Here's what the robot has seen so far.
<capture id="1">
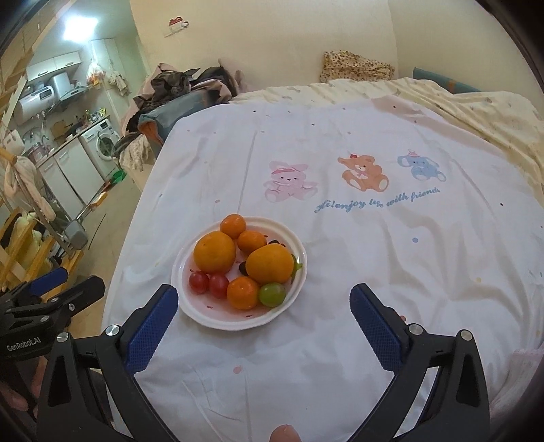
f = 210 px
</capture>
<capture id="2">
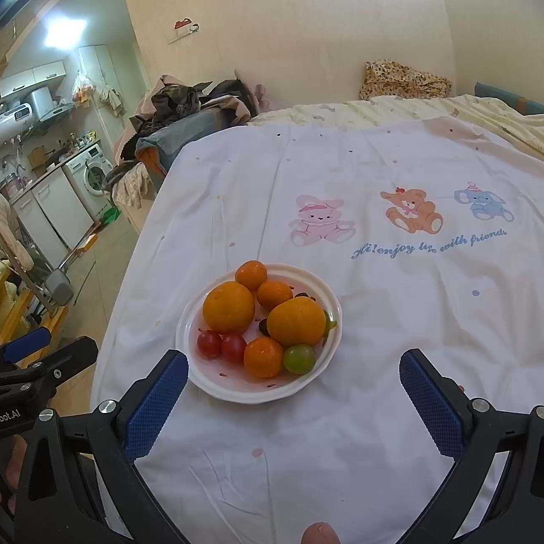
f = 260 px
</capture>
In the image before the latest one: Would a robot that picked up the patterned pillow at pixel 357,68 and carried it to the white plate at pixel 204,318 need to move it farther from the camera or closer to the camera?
closer

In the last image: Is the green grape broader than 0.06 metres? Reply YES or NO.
NO

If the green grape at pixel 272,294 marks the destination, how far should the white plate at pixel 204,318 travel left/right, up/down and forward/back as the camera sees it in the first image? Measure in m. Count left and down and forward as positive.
(-0.08, -0.04, 0.00)

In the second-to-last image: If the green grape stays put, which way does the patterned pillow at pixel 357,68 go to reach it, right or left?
left

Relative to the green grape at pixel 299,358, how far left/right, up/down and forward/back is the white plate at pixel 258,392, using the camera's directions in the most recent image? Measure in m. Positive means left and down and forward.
(0.04, 0.04, 0.00)

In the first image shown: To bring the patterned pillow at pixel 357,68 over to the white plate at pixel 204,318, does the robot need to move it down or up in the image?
down

